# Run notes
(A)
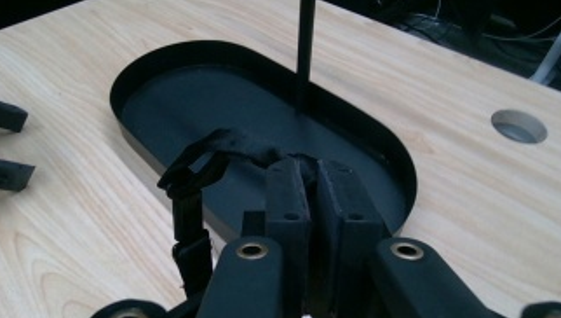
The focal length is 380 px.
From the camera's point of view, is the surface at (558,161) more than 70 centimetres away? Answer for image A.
no
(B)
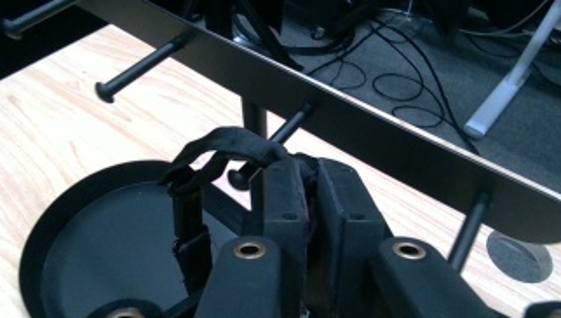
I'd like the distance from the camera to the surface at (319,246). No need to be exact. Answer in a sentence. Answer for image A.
The camera is 9 centimetres from the surface at (319,246).
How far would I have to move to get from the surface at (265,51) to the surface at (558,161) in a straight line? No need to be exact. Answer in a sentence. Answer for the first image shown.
It comes to 31 centimetres.
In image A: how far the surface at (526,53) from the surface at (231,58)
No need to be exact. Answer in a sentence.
The distance is about 175 centimetres.
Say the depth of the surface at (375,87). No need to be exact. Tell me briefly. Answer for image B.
About 148 centimetres.
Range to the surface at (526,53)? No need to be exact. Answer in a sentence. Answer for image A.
The depth is 169 centimetres.
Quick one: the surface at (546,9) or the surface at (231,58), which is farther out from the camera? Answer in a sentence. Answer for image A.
The surface at (546,9) is farther.
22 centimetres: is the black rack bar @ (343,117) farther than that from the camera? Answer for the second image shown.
no
